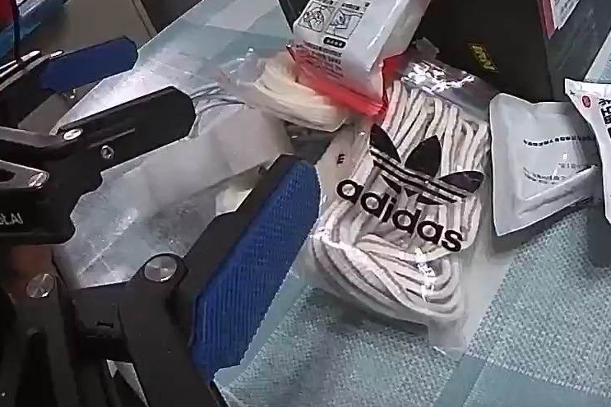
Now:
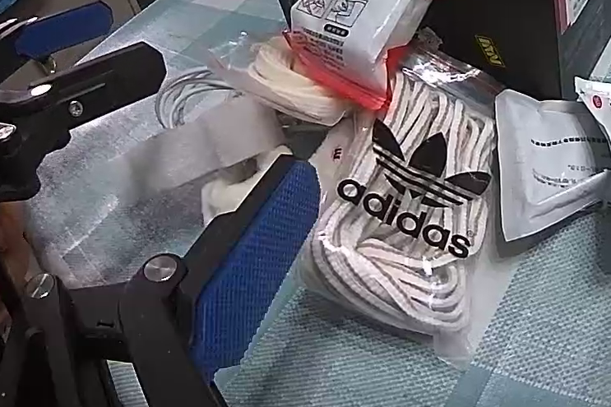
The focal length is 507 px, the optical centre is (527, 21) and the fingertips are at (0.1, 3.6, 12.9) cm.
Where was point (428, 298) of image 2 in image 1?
[422, 290]
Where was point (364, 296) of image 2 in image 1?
[362, 288]
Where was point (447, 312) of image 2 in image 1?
[442, 304]
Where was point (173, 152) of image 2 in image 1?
[185, 163]
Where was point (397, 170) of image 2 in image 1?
[394, 171]
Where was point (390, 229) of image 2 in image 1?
[388, 227]
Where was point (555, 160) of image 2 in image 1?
[547, 159]
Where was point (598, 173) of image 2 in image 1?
[586, 169]
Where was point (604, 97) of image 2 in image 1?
[592, 97]
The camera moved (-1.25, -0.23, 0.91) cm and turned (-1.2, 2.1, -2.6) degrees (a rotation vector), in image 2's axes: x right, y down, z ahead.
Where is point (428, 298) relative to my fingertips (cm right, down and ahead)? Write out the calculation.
Match in image 1: (422, 290)
Lens distortion: too large to triangulate
Estimated depth ~ 13.4 cm
Right of the camera ~ -3.0 cm
Down from the camera ~ 8.4 cm
From the fingertips = (right, down, depth) - fingertips = (-3.0, 8.4, 13.4) - (0.1, 3.6, 12.9) = (-3.1, 4.8, 0.5) cm
Would the fingertips close on that exact spot? no
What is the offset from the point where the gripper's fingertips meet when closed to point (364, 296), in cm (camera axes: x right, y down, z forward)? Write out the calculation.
Match in image 1: (362, 288)
Lens distortion: too large to triangulate
Estimated depth ~ 12.7 cm
Right of the camera ~ -4.8 cm
Down from the camera ~ 8.1 cm
From the fingertips = (right, down, depth) - fingertips = (-4.8, 8.1, 12.7) - (0.1, 3.6, 12.9) = (-4.9, 4.5, -0.2) cm
Would the fingertips close on that exact spot? no
